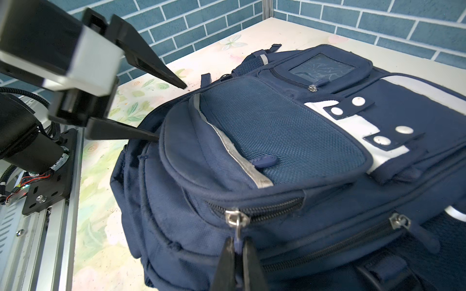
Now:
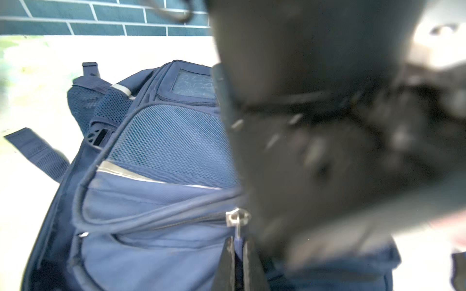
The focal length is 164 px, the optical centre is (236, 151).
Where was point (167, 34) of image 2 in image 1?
[195, 50]
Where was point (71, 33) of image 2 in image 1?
[132, 79]
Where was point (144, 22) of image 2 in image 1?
[176, 49]
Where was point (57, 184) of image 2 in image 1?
hidden
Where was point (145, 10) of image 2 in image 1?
[174, 38]
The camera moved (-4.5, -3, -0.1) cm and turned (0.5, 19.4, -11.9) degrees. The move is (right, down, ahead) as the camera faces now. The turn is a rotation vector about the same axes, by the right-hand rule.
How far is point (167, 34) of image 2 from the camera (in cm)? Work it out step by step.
Same point in image 1: (195, 50)
Lens distortion: small, but non-square pixels can throw off triangulation
Depth ~ 56.1 cm
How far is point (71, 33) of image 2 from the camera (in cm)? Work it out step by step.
Same point in image 1: (132, 79)
Lens distortion: small, but non-square pixels can throw off triangulation
Depth ~ 43.9 cm
